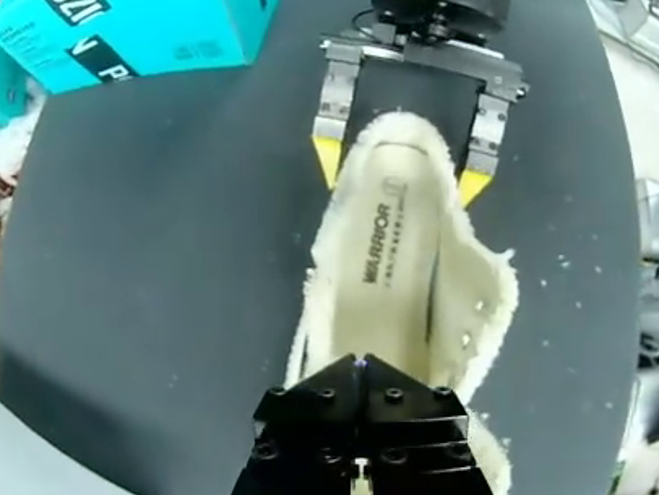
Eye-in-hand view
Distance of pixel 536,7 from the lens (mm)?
285
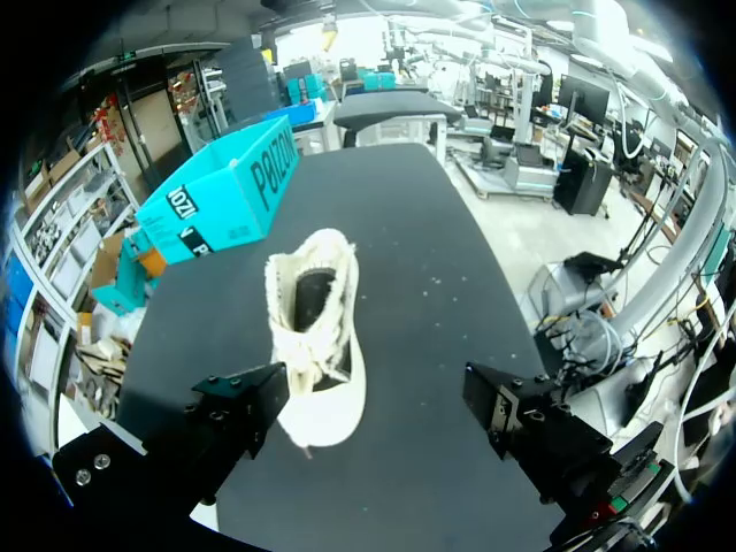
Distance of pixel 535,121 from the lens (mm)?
1447
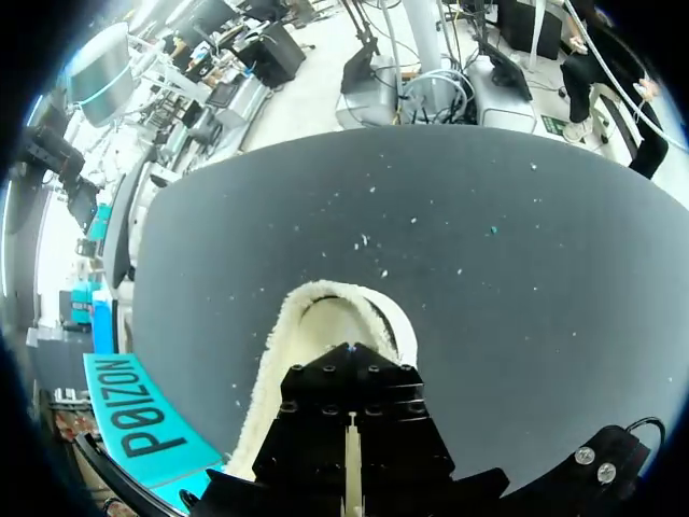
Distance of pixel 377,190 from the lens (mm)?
156
